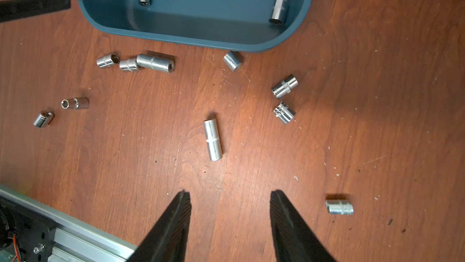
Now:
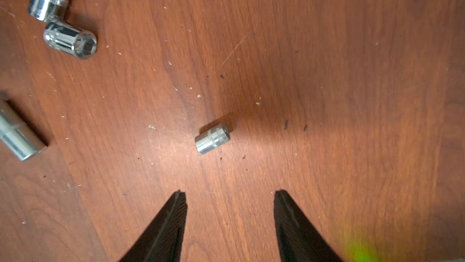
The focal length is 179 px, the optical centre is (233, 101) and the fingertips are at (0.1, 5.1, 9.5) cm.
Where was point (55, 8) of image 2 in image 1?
[285, 93]
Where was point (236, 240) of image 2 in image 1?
out of view
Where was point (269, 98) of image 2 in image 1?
[385, 199]
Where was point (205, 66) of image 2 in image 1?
[351, 160]
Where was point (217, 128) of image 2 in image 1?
[347, 203]
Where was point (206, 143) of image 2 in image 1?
[337, 209]
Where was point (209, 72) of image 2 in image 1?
[351, 164]
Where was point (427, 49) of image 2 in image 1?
out of view
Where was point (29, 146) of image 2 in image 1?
[218, 153]
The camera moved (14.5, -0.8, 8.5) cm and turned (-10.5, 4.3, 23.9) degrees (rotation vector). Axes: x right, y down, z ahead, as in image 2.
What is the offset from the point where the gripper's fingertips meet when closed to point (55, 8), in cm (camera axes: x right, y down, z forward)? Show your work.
Same point in image 1: (285, 93)
Lens distortion: small
Corrected for the turn = (285, 93) rotated by (10.5, -4.3, -23.9) degrees = (258, 43)
Disparity in x = 258 - 55 = 203 px
Pixels from centre = 258 - 233 = 25 px
Depth = (focal length * move right - pixels from centre * move ahead) / disparity = (179 * 14.5 - 25 * 8.5) / 203 = (2595.5 - 212.5) / 203 = 2383 / 203 = 11.7 cm
Right of the camera: about -11.7 cm
Down from the camera: about -5.7 cm
From the fingertips = (right, down, depth) - fingertips = (-11.7, -5.7, 11.7) - (0.1, 5.1, 9.5) = (-11.8, -10.8, 2.2) cm
Between the fingers? no
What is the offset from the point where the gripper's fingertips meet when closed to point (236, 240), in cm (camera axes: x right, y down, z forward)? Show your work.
Same point in image 1: out of view, so can't triangulate
Depth: about 16.8 cm
Right of the camera: about 0.3 cm
Down from the camera: about 12.2 cm
From the fingertips = (right, down, depth) - fingertips = (0.3, 12.2, 16.8) - (0.1, 5.1, 9.5) = (0.2, 7.1, 7.3) cm
Between the fingers? no
